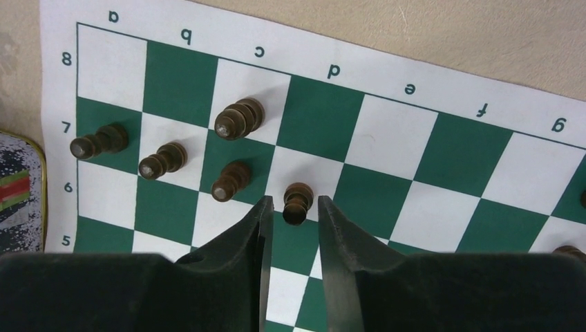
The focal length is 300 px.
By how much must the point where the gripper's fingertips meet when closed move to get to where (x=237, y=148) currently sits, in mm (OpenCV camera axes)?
(-31, -27, 11)

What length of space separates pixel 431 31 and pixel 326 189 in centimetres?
9.1

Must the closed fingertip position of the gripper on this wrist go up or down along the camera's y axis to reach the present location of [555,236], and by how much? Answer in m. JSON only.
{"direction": "down", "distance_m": 0.020}

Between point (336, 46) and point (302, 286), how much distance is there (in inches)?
5.38

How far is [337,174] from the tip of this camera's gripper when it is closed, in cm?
2.8

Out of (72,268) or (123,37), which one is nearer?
(72,268)

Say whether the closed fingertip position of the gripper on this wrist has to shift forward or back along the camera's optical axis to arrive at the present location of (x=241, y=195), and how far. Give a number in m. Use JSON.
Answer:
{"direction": "forward", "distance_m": 0.019}

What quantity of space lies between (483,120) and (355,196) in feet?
0.239

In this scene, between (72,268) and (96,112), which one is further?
(96,112)

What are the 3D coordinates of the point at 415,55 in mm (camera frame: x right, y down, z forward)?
(55, -54, 140)

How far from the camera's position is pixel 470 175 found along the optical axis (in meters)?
0.153

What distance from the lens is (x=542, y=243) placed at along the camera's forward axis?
0.161 m

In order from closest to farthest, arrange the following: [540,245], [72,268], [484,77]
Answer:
[72,268]
[484,77]
[540,245]

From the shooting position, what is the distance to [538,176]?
150 mm

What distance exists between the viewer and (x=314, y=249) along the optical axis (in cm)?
17.5

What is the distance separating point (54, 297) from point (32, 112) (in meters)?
0.189

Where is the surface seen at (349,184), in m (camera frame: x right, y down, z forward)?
(0.027, 0.007, 0.161)

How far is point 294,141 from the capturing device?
0.514 ft

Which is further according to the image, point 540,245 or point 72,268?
point 540,245

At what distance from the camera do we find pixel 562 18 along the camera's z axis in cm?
13.0

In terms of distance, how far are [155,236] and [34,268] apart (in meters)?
0.162

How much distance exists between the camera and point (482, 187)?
154 millimetres

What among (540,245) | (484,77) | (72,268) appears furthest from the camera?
(540,245)

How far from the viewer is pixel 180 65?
15.1 centimetres

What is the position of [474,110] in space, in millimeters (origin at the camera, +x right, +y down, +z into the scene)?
(85, -29, 144)

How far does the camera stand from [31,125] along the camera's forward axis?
0.169 m
